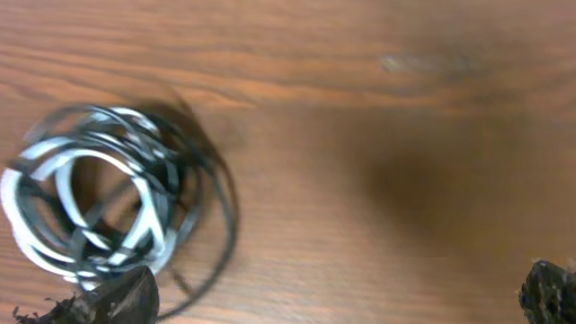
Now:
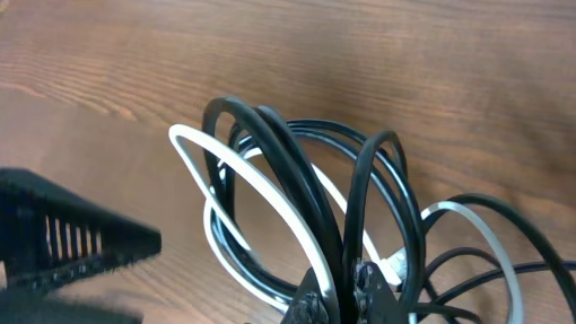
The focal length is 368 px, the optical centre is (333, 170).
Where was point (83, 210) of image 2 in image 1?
moved
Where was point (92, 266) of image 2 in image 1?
moved
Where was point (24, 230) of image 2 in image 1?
out of view
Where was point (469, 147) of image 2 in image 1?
[220, 50]
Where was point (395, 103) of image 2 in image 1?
[140, 17]
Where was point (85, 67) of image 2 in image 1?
out of view
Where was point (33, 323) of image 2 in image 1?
out of view
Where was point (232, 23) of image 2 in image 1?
out of view
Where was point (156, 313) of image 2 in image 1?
out of view
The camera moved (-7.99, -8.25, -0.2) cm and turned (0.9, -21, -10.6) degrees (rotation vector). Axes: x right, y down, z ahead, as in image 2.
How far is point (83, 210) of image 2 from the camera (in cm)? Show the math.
Same point in image 1: it moved, so can't triangulate
Estimated depth ~ 18.3 cm
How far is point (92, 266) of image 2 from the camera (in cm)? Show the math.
Same point in image 1: it moved, so can't triangulate
Estimated depth ~ 19.2 cm
